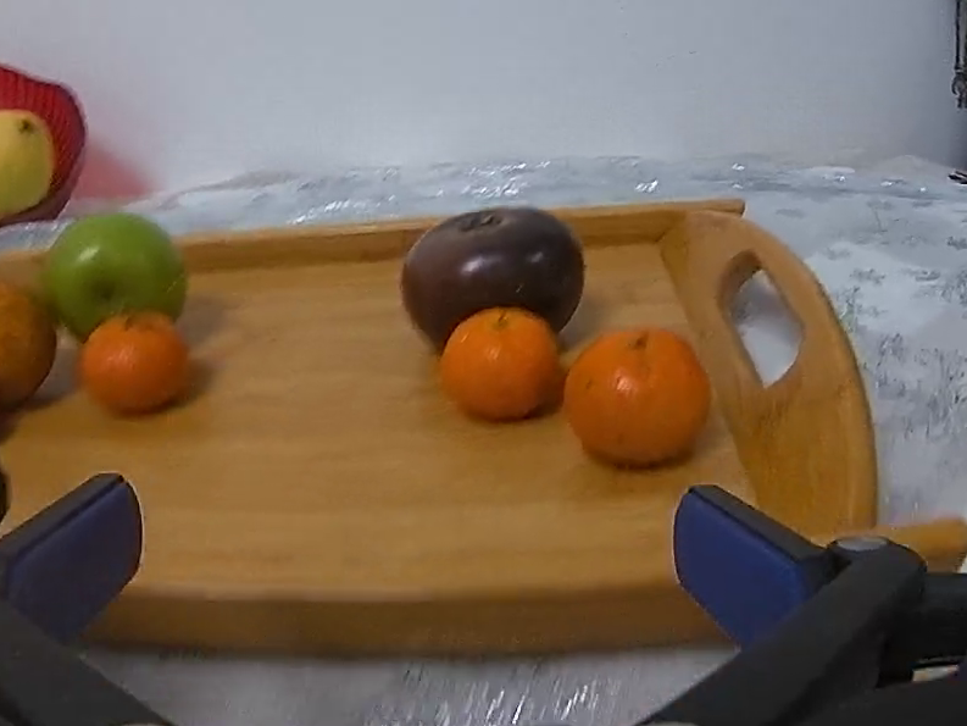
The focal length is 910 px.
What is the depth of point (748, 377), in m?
0.279
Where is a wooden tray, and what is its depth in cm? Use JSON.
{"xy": [322, 505], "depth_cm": 25.8}
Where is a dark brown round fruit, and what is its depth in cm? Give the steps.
Position in the image: (492, 258)
Opposite edges: (402, 288), (583, 261)
Apparent span = √((583 − 402)² + (288 − 261)²) = 183 px
Physical span ≈ 6.5 cm
Depth = focal length × physical span ÷ apparent span = 910 × 6.5 ÷ 183 = 32.3 cm
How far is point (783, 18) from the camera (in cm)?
68.2
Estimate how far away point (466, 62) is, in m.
0.716
